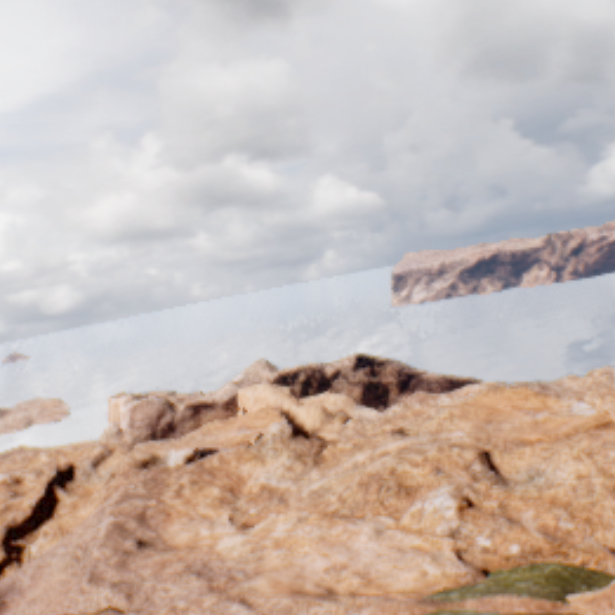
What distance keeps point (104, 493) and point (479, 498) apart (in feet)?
108

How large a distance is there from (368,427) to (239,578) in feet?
113

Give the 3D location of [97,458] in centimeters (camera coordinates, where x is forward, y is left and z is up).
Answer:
(7488, 1998, -1375)

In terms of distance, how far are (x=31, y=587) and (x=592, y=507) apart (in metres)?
33.1

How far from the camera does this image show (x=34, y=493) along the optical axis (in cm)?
6649

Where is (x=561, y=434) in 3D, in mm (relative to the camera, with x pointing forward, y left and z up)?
(54700, -17342, -8296)

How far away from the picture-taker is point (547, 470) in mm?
47003

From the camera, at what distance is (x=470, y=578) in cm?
3626

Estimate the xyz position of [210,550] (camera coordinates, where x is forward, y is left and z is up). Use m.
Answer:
(43.34, 5.25, -12.57)

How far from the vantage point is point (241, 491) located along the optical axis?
186 ft

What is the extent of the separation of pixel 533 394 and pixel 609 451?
18.0m

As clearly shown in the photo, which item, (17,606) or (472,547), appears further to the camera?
(17,606)

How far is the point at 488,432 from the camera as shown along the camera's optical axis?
5719 cm

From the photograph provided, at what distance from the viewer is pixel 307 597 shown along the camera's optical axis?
35.6 metres

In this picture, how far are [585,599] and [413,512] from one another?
1332 centimetres

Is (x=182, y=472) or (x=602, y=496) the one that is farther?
(x=182, y=472)

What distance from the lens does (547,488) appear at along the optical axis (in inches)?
1809

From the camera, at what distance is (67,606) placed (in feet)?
135

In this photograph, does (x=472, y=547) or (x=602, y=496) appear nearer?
(x=472, y=547)

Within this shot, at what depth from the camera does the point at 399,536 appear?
41.1 metres

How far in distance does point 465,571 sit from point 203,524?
19.5 meters

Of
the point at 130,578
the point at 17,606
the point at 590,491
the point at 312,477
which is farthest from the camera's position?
the point at 312,477

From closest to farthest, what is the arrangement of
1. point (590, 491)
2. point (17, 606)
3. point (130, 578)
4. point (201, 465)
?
point (130, 578) → point (590, 491) → point (17, 606) → point (201, 465)
